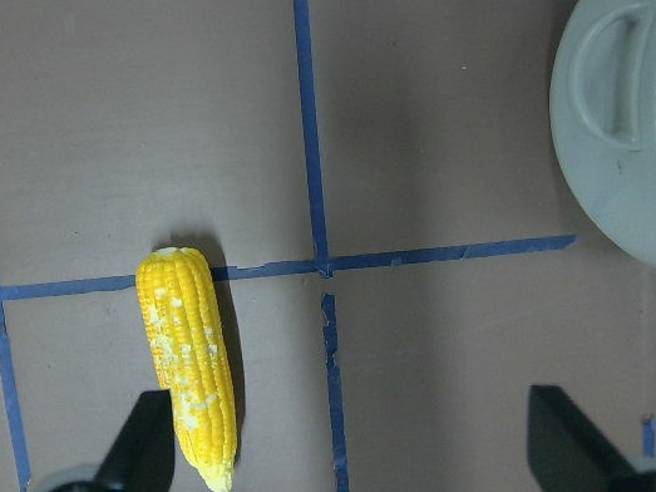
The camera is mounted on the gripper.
Right now, the pot at (624, 141) is 211 mm from the gripper tips.
Compared with the fingertips, the corn at (187, 360) sits off to the side by 88 mm left.
The along-axis distance from the fingertips to the corn at (187, 360) works out to 211 mm.
